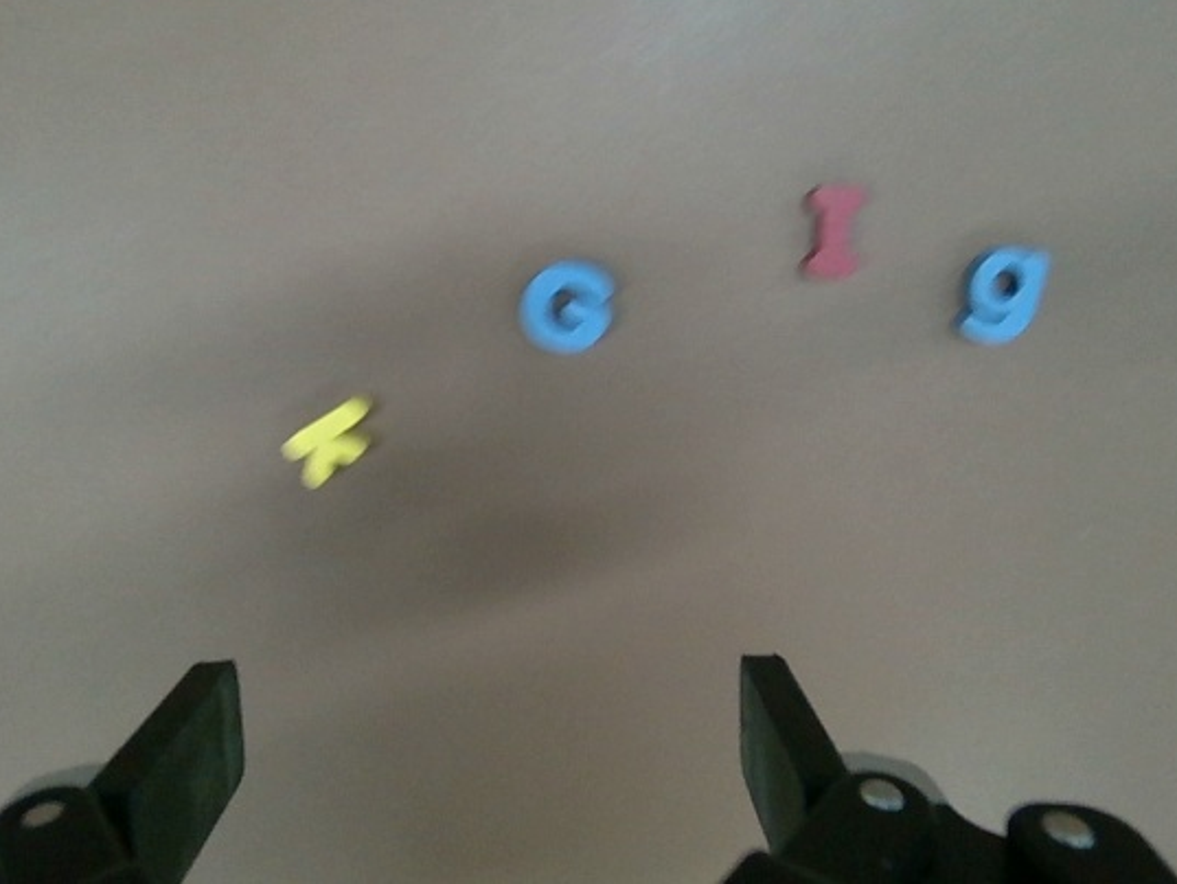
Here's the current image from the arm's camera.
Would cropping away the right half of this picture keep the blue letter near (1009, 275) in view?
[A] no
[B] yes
[A]
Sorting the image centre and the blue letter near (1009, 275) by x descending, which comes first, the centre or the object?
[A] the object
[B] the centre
[A]
